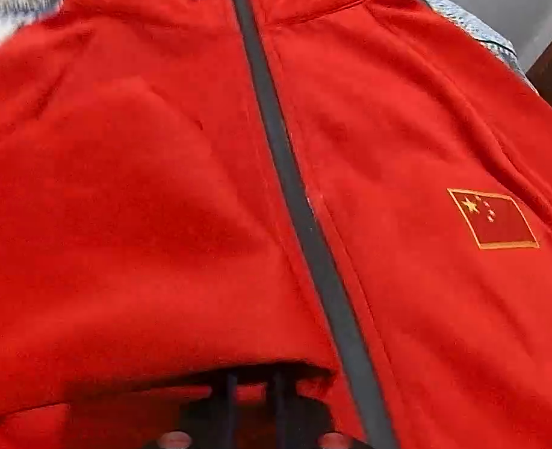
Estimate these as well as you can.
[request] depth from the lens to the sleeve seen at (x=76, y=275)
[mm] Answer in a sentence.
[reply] The range from the camera to the sleeve seen at (x=76, y=275) is 121mm.
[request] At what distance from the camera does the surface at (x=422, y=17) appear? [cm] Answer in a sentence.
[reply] From the viewpoint of this photo, the surface at (x=422, y=17) is 23.6cm away.
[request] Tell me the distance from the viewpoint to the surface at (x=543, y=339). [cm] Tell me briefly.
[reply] The surface at (x=543, y=339) sits 14.4cm from the camera.
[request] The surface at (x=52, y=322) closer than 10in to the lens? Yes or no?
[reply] Yes
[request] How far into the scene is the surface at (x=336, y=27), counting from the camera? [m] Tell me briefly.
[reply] The surface at (x=336, y=27) sits 0.214m from the camera.
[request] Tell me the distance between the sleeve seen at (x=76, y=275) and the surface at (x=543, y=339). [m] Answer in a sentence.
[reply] A straight line from the sleeve seen at (x=76, y=275) to the surface at (x=543, y=339) would be 0.213m long.
